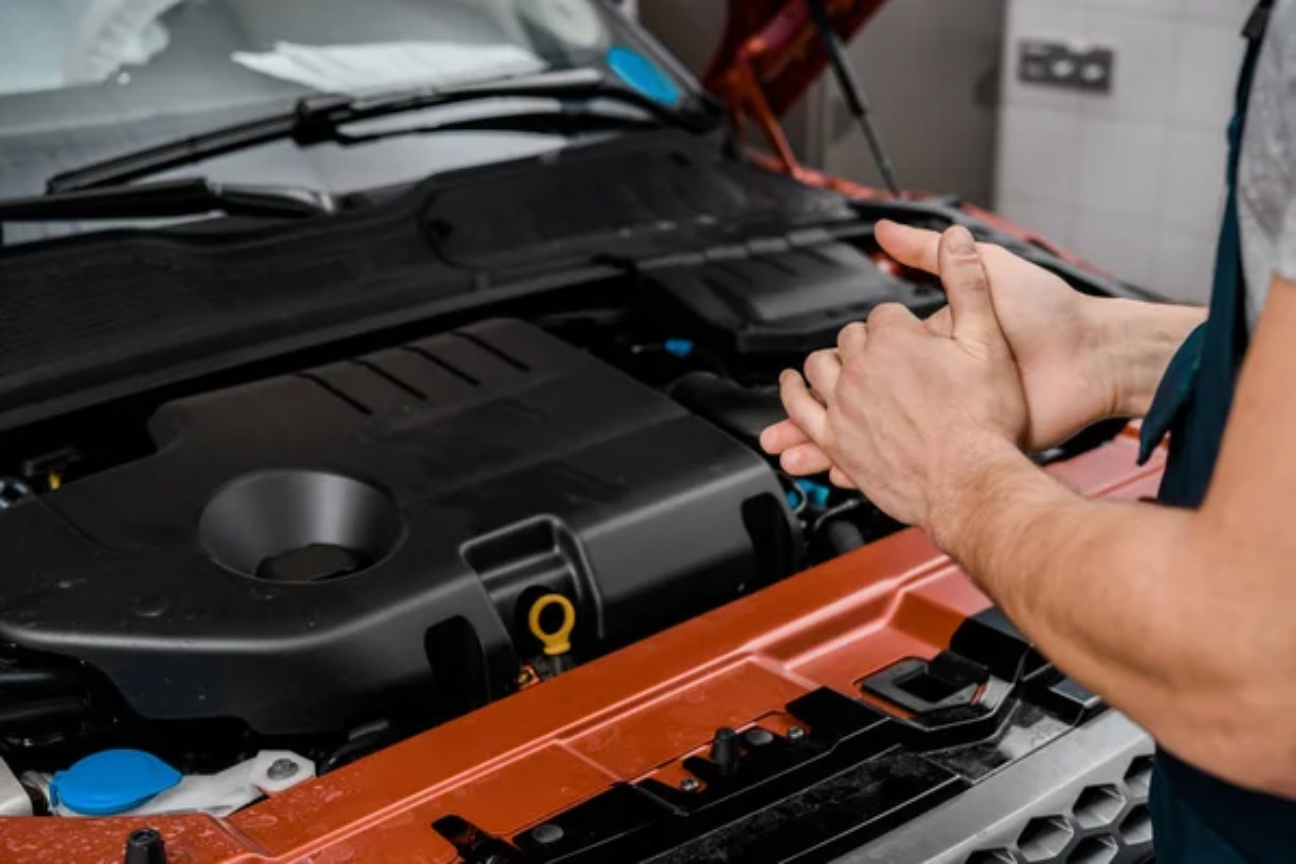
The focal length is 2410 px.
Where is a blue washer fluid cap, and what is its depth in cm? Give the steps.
Location: (113, 783)
Edges: (50, 791), (178, 772)
Size in pixels = √((178 − 50)² + (791 − 772)²) = 129 px
Actual size ≈ 7.0 cm
Depth = focal length × actual size ÷ size in pixels = 2410 × 7.0 ÷ 129 = 130.8 cm
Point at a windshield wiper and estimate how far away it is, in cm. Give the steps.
Location: (366, 109)
Edges: (48, 186), (703, 102)
Size in pixels = √((703 − 48)² + (186 − 102)²) = 660 px
Actual size ≈ 51.0 cm
Depth = focal length × actual size ÷ size in pixels = 2410 × 51.0 ÷ 660 = 186.2 cm
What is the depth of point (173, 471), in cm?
149.6
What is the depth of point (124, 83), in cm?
182.1
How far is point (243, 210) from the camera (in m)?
1.81
